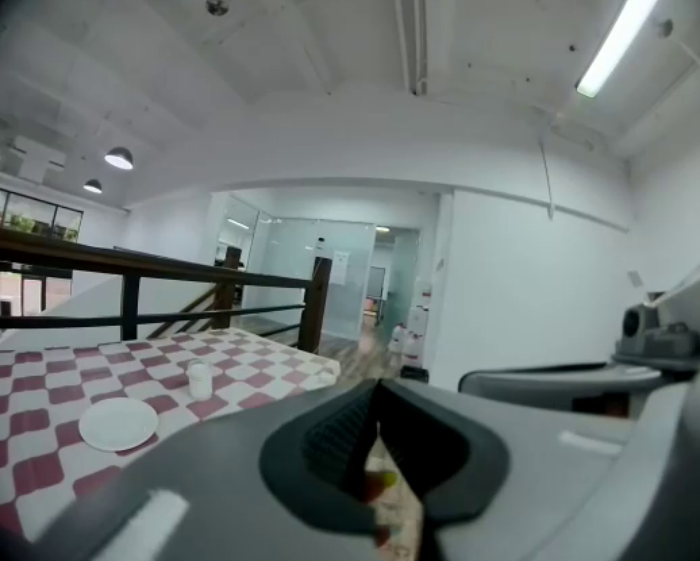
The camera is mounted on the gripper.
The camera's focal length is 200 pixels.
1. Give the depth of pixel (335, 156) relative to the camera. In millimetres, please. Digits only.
2048
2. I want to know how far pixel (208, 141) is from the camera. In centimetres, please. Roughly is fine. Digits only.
276
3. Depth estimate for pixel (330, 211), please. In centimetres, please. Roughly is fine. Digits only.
399
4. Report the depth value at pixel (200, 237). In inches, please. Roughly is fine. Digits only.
119
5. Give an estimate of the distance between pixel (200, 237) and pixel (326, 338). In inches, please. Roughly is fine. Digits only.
110
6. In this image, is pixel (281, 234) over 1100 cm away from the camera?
No
